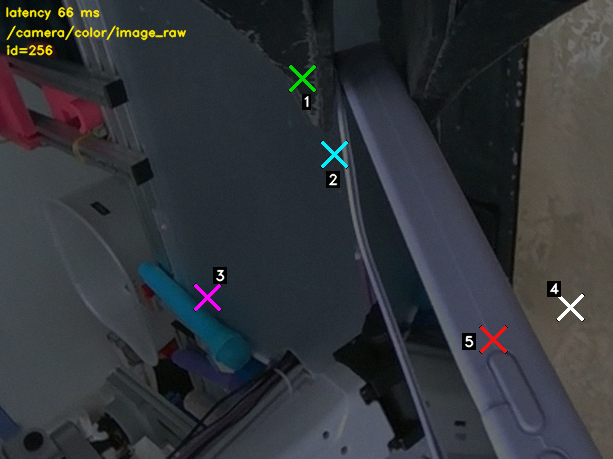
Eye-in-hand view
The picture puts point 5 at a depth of 86 millimeters.
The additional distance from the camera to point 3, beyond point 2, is 370 millimeters.
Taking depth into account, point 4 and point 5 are 432 millimeters apart.
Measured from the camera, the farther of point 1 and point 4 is point 4.
